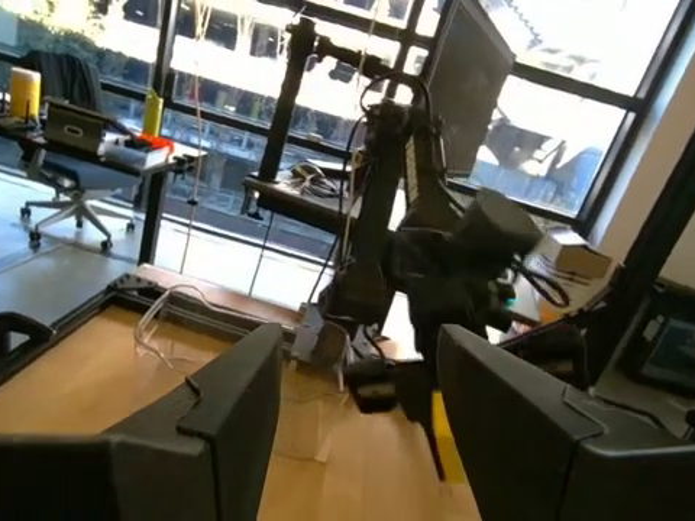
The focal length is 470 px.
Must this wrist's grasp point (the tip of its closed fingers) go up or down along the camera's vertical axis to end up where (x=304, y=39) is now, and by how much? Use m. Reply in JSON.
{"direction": "up", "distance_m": 0.531}

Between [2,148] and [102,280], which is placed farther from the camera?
[2,148]

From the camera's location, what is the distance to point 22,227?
9.181ft

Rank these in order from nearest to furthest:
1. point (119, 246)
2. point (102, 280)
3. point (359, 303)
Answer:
point (359, 303) < point (102, 280) < point (119, 246)

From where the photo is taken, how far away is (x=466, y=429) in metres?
0.090

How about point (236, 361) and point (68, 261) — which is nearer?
point (236, 361)

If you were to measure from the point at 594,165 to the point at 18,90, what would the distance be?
3.484 m

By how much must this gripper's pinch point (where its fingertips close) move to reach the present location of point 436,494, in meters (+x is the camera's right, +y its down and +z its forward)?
(0.105, 0.266, 0.464)

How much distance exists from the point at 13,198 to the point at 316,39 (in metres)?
2.982

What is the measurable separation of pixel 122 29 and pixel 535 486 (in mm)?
3813

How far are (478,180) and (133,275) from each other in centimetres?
303.8

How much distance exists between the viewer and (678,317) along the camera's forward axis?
3104 mm

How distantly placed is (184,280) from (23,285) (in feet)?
6.197

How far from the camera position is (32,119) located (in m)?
1.956

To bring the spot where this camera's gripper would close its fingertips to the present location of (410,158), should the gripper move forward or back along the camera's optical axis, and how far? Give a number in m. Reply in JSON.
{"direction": "forward", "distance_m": 0.512}

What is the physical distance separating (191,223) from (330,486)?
9.704 ft

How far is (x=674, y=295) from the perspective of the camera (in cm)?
310.7

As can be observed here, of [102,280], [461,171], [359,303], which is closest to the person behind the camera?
[359,303]

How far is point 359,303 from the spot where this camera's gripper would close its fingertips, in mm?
588

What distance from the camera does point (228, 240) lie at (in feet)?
10.880

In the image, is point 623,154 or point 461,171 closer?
point 461,171

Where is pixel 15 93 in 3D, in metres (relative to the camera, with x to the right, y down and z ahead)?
(-1.447, -0.728, 1.937)

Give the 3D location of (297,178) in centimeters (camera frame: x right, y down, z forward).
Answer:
(-14.0, -22.5, 128.6)

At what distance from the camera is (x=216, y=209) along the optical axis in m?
3.473

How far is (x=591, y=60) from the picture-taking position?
3148 mm

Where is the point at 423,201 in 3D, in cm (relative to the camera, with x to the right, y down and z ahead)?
(8.9, -6.9, 56.1)

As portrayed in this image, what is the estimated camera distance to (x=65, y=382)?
0.545 m
